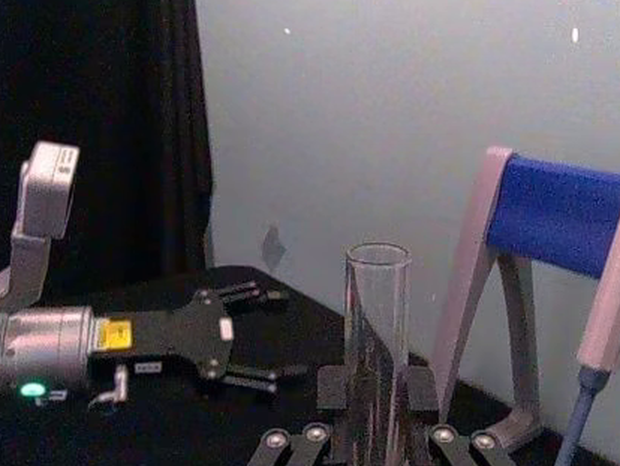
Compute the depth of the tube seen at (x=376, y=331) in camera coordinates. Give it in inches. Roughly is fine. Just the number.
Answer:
6
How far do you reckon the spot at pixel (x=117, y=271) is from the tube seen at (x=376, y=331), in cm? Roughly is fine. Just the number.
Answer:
99
